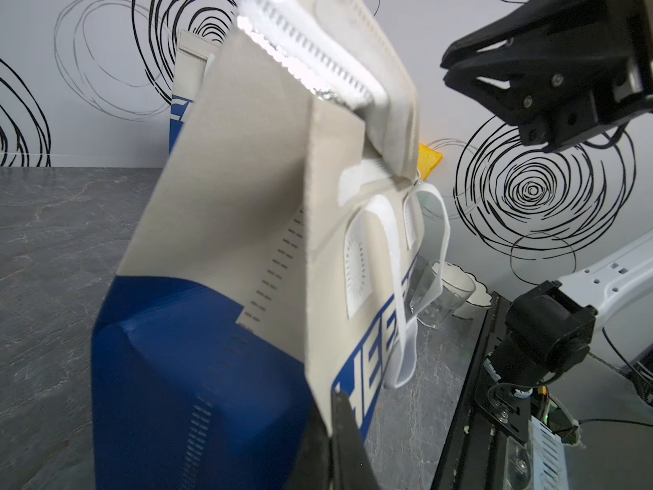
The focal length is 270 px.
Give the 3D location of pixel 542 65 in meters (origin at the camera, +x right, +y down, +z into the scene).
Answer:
(0.125, -0.097, 0.159)

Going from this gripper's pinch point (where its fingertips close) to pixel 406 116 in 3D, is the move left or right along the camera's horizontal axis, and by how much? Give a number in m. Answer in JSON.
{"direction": "right", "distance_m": 0.030}

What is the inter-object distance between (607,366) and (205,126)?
0.854 m

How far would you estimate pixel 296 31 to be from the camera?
2.64 inches

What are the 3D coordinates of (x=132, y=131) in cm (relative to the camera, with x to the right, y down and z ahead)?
(-41.2, -22.5, 58.6)

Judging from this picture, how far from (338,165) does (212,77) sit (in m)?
0.036

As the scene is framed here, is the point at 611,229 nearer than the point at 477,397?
No

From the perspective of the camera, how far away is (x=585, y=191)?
0.561 m

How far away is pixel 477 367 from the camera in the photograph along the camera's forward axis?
0.430 m

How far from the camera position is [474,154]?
26.13 inches

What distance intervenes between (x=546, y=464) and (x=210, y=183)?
0.468 m

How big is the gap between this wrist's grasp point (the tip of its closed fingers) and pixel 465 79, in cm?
19.2

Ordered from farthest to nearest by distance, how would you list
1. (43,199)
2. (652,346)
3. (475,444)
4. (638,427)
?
(652,346) > (638,427) > (43,199) > (475,444)

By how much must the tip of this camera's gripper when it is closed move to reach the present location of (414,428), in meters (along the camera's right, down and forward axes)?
(0.100, 0.145, 0.217)

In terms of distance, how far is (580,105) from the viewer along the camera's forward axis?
0.178m

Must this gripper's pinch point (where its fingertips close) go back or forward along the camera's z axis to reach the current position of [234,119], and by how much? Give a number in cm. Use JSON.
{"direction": "back", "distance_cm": 2.4}

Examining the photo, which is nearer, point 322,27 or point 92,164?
point 322,27

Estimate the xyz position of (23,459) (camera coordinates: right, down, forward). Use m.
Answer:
(-0.210, 0.139, 0.189)

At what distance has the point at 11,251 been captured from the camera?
1.041 ft

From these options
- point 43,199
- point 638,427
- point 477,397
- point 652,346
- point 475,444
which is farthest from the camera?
point 652,346

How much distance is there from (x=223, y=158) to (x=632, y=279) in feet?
1.585

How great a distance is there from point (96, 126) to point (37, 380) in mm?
491

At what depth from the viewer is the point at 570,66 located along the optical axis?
15.4 cm

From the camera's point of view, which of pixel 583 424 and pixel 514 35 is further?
pixel 583 424

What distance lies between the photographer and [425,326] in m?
0.470

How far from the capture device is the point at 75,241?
1.186ft
